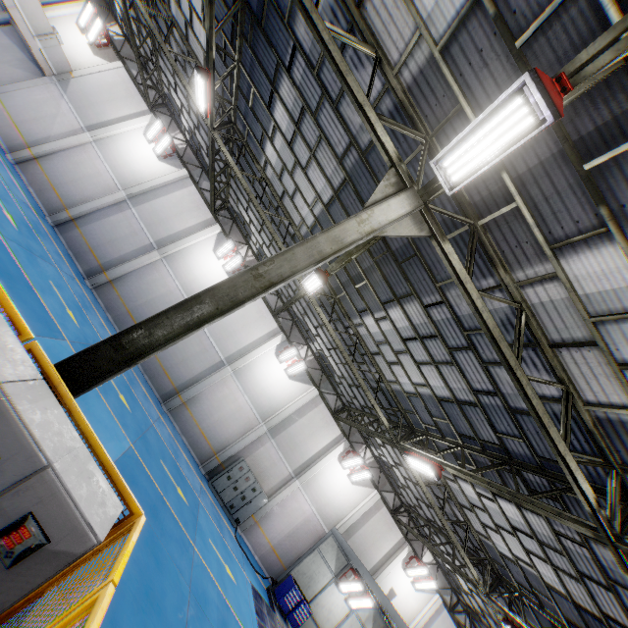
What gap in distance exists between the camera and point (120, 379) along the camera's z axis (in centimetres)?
1319

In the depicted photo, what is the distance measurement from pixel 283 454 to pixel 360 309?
11670 millimetres

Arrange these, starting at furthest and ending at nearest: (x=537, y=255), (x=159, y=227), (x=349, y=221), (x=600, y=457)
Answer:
(x=159, y=227)
(x=600, y=457)
(x=537, y=255)
(x=349, y=221)

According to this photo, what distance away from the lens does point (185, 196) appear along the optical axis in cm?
1967

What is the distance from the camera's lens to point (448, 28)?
199 inches

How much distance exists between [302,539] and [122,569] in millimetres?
20149

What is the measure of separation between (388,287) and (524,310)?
13.7 feet

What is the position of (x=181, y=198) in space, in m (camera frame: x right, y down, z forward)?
(-8.28, -7.18, 19.56)

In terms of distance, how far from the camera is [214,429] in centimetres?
1819

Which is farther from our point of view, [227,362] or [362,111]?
[227,362]

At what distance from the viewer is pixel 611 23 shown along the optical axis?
11.8 feet

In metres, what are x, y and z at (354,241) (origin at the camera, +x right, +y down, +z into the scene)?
(0.67, -1.19, 5.18)

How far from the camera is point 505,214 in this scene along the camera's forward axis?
19.0 feet

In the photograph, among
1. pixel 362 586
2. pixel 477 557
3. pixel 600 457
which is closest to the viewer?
pixel 600 457

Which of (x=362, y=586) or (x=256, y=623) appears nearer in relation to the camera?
(x=256, y=623)

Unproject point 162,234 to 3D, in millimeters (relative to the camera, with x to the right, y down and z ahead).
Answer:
(-9136, -4819, 18922)

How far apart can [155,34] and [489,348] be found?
16987mm

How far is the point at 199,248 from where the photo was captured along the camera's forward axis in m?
19.4

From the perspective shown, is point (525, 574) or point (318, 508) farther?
point (318, 508)

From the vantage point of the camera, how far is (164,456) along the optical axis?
42.2 feet

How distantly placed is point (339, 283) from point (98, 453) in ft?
34.1

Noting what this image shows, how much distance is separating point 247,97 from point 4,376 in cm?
1227

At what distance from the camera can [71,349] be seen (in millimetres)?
10133
